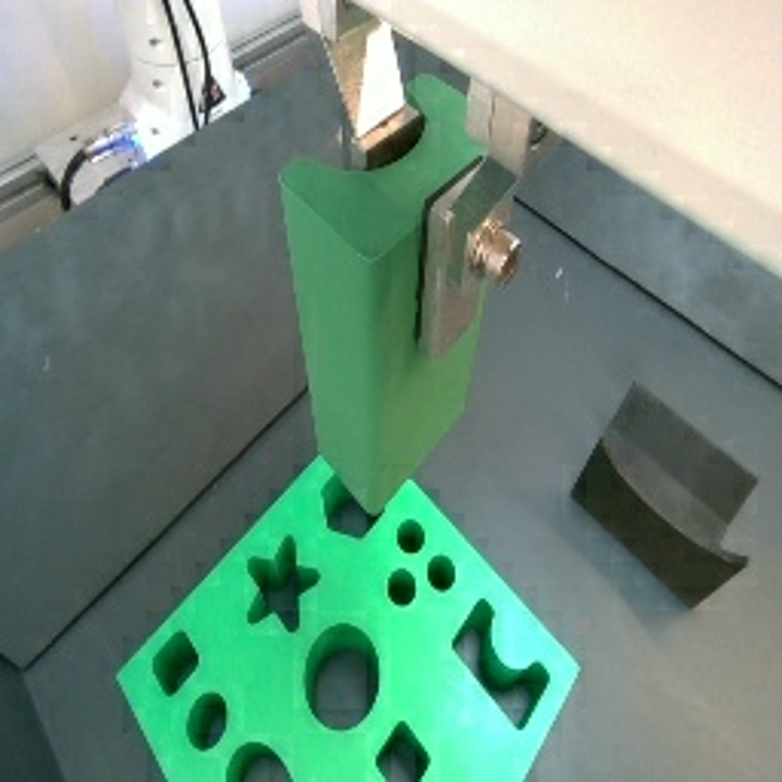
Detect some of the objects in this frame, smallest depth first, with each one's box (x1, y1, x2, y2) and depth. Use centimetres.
1. green shape sorter board: [119, 458, 577, 782]; 32.7 cm
2. black curved block: [571, 385, 758, 605]; 44.5 cm

